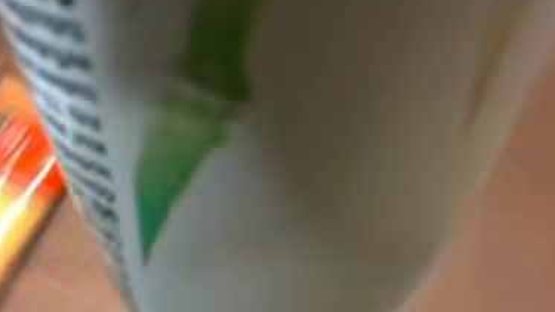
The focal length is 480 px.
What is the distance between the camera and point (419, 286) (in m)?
0.355

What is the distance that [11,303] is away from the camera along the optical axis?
0.338 metres

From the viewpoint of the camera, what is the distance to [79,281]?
0.346 m

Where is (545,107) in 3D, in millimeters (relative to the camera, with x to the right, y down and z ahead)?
(221, -40, 405)

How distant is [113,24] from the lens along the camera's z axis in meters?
0.086

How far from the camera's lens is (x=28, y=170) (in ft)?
1.101

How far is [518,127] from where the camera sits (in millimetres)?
398

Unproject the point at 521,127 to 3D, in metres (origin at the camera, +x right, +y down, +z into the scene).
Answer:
(0.198, -0.023, 0.398)

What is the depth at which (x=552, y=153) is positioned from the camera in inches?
15.51

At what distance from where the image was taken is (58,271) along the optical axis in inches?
13.65

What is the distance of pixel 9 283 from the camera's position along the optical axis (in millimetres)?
342

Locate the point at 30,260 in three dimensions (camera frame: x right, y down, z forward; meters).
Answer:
(-0.185, 0.079, 0.348)
